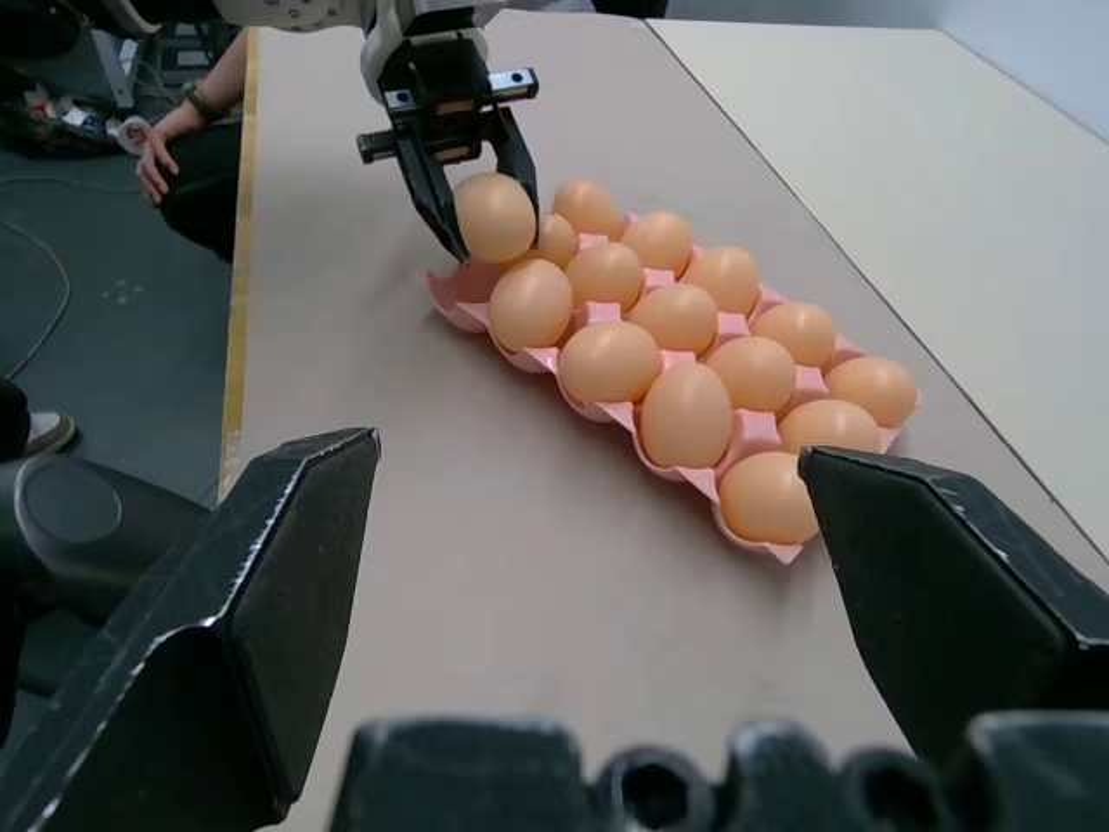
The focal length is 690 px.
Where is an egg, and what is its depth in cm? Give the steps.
Pixel: (687, 406)
Edges: (685, 364), (685, 465)
Span in pixels = 465 - 364 = 101 px
Real span ~ 4.4 cm
Depth = focal length * real span / span in pixels = 690 * 4.4 / 101 = 30.1 cm
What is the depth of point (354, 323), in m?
0.359
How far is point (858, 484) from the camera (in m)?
0.086
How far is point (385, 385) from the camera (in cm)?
33.2
